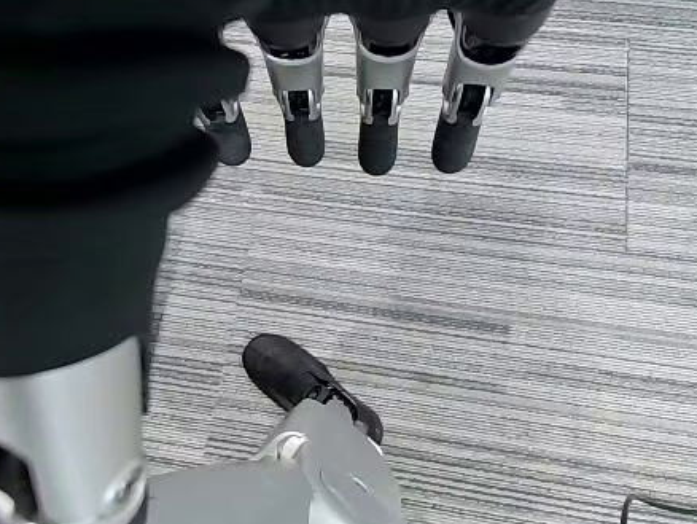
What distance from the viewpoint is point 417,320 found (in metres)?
0.587

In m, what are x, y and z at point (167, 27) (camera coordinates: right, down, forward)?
(-0.019, -0.025, 0.054)

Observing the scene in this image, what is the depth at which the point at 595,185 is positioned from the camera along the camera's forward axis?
0.627 m

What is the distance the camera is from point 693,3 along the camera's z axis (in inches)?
27.16

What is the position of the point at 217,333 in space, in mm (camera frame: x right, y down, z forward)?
(-156, 85, 592)

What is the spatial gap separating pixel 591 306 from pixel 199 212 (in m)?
0.485

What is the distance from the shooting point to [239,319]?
1.955ft

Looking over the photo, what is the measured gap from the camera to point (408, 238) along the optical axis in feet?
2.023

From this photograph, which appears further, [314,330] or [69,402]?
[314,330]

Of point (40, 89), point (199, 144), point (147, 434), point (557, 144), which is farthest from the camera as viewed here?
point (557, 144)

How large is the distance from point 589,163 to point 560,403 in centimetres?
29.6

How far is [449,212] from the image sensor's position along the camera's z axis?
62.4 cm

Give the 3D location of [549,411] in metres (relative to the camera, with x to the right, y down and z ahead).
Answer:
(0.221, 0.165, 0.554)

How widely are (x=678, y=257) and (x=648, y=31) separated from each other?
1.014 feet

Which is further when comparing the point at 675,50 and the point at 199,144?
the point at 675,50

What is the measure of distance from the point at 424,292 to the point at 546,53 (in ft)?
1.192

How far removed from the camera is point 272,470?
209 millimetres

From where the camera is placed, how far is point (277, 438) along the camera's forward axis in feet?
0.927

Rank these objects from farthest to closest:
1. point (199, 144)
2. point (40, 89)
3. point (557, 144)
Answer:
point (557, 144) → point (199, 144) → point (40, 89)

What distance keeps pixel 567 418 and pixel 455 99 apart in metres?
0.505

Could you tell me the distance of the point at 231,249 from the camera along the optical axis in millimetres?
622

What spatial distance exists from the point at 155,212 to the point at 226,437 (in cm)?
54.3

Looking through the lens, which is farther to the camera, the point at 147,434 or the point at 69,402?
the point at 147,434
